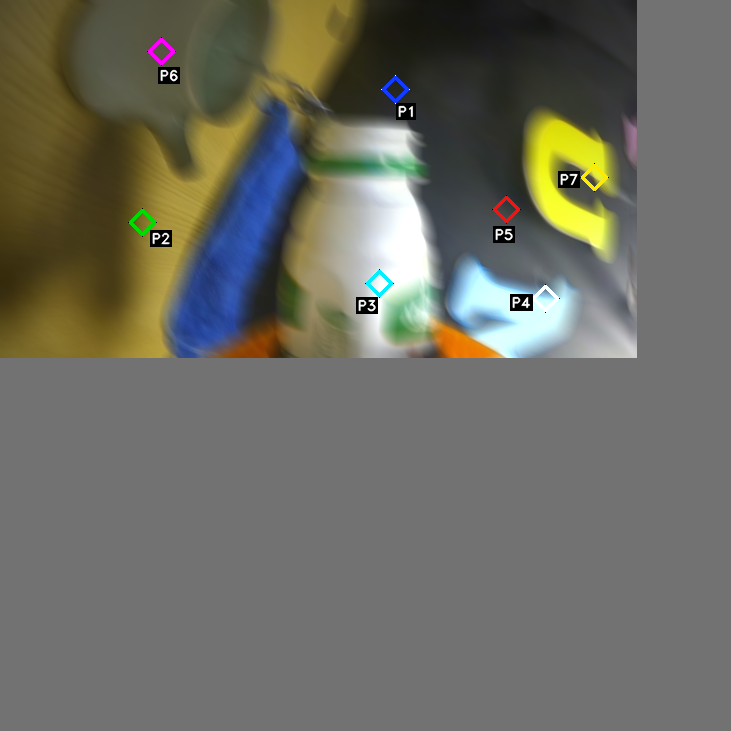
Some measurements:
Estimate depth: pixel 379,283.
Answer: 3.1 inches
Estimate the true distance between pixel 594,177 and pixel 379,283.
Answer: 29.2 inches
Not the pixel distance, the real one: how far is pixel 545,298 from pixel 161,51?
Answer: 24.7 inches
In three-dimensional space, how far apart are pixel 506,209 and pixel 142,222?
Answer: 20.8 inches
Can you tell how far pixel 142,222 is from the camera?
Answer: 7.2 inches
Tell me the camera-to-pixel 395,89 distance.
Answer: 21.6 inches
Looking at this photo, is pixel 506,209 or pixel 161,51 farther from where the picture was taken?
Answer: pixel 506,209
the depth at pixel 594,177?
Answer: 19.2 inches
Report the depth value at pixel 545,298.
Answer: 15.6 inches
